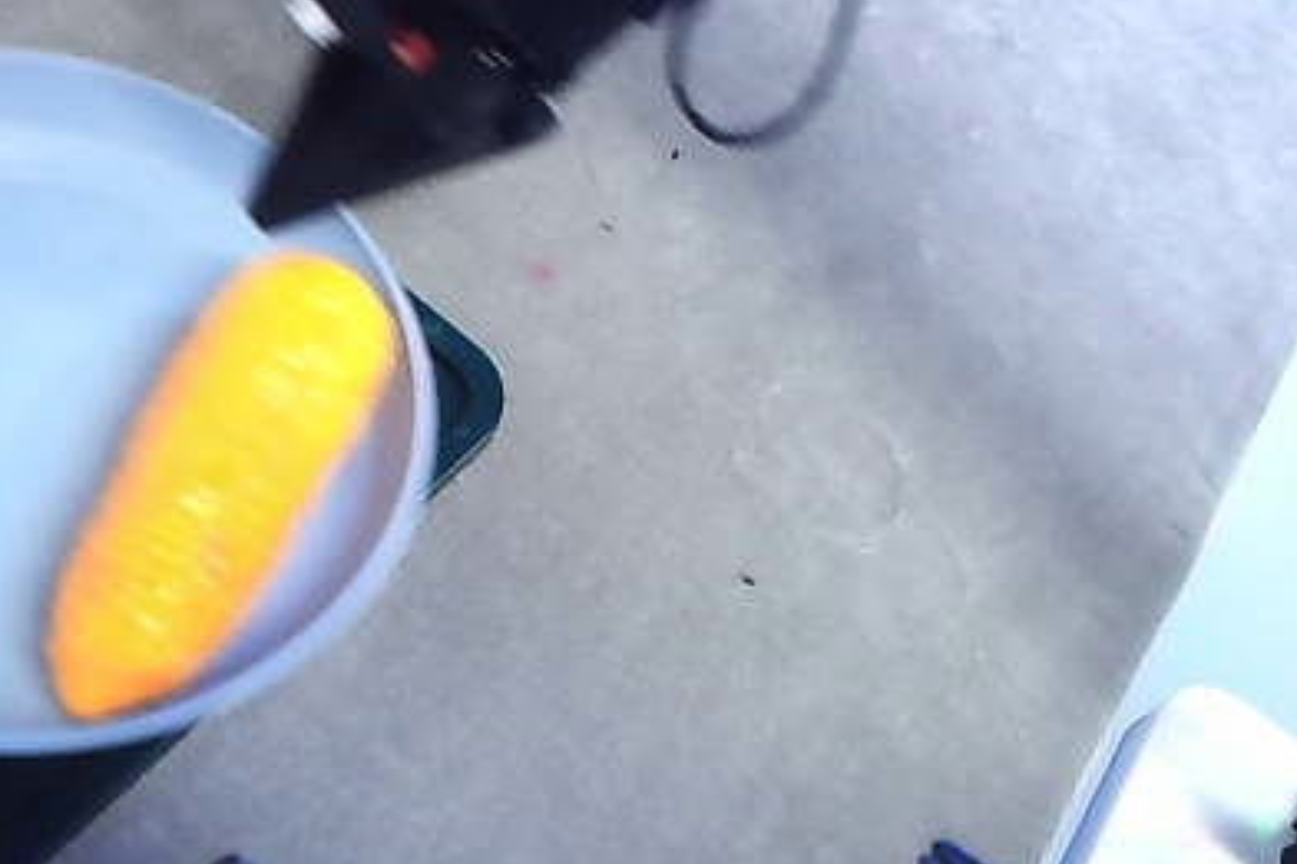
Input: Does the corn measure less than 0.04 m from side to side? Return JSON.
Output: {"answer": false}
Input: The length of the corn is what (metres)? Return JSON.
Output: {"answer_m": 0.145}
